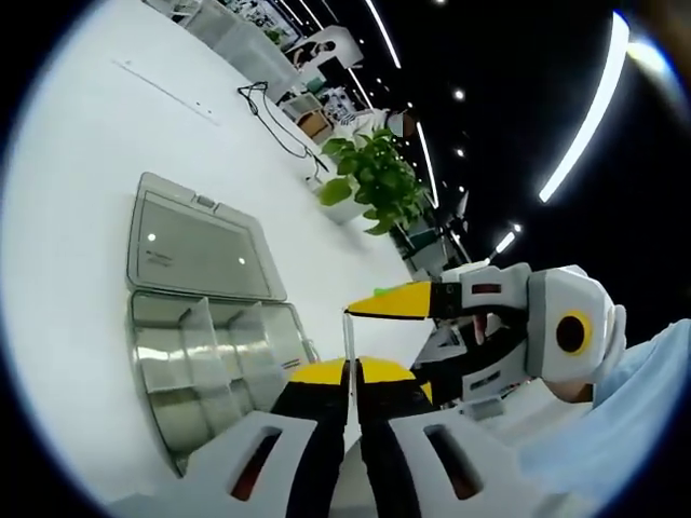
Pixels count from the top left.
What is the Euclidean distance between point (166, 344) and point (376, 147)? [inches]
Approx. 26 in
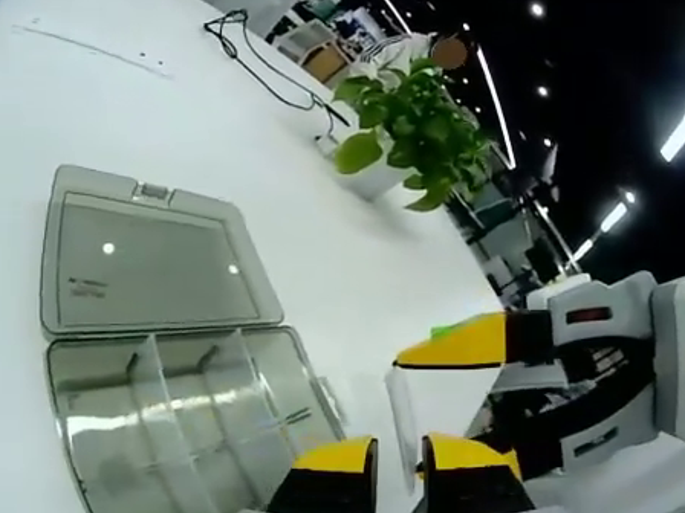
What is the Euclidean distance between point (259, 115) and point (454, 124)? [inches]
Approx. 14 in
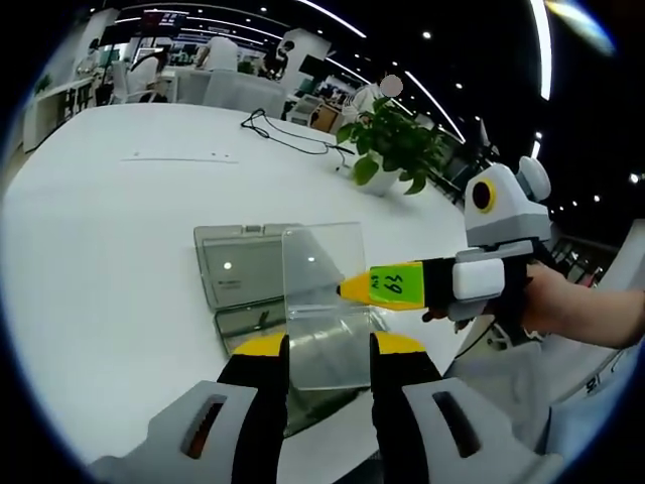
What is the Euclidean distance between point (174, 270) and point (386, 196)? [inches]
Approx. 27 in
